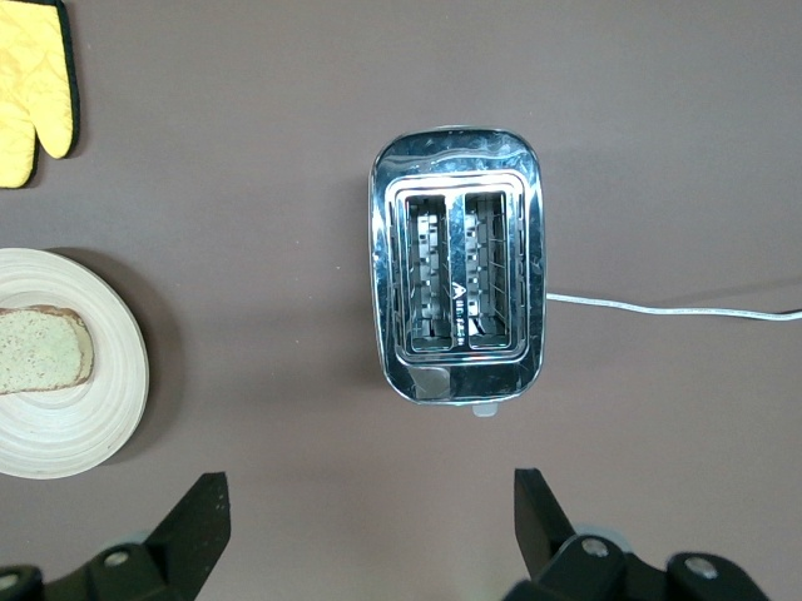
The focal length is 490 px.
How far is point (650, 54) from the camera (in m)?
0.563
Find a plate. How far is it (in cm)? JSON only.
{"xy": [57, 432], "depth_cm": 65.1}
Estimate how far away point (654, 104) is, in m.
0.571
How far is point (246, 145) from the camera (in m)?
0.596
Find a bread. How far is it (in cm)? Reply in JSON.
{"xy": [45, 341], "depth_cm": 60.9}
